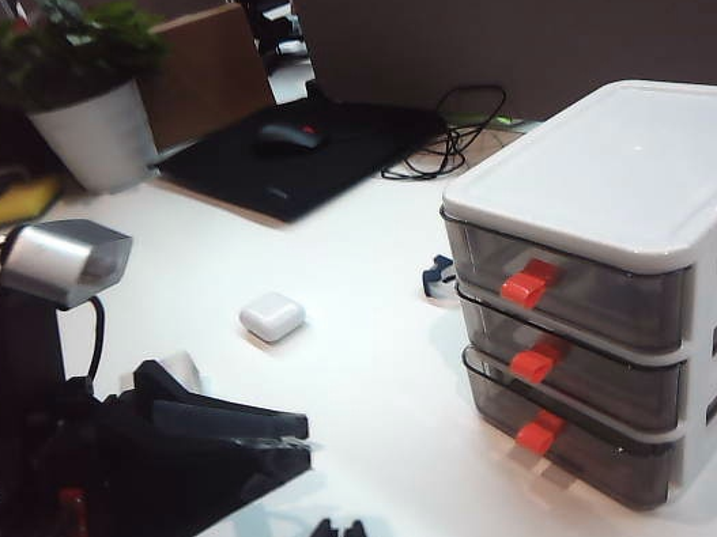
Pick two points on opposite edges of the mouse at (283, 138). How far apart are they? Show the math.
Real span ≈ 9.7 cm
Edges: (256, 138), (325, 138)
Span in the image = 325 − 256 = 69 px
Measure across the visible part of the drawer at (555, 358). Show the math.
Real span ≈ 11.9 cm
Edges: (466, 325), (677, 403)
Span in the image = √((677 − 466)² + (403 − 325)²) = 225 px
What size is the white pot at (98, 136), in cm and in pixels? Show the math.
Real span ≈ 13.2 cm
Edges: (83, 102), (112, 191)
Span in the image = √((112 − 83)² + (191 − 102)²) = 94 px
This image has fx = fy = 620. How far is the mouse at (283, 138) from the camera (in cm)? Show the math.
Depth = focal length × real span ÷ span in the image = 620 × 9.7 ÷ 69 = 87.2 cm
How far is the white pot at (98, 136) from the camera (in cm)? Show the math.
Depth = focal length × real span ÷ span in the image = 620 × 13.2 ÷ 94 = 87.1 cm
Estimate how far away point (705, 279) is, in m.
0.255
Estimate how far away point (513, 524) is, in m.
0.337
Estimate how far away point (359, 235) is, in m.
0.647
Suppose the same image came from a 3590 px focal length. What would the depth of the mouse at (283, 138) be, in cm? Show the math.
Depth = focal length × real span ÷ span in the image = 3590 × 9.7 ÷ 69 = 504.7 cm
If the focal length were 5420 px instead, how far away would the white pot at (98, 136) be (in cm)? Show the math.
Depth = focal length × real span ÷ span in the image = 5420 × 13.2 ÷ 94 = 761.1 cm
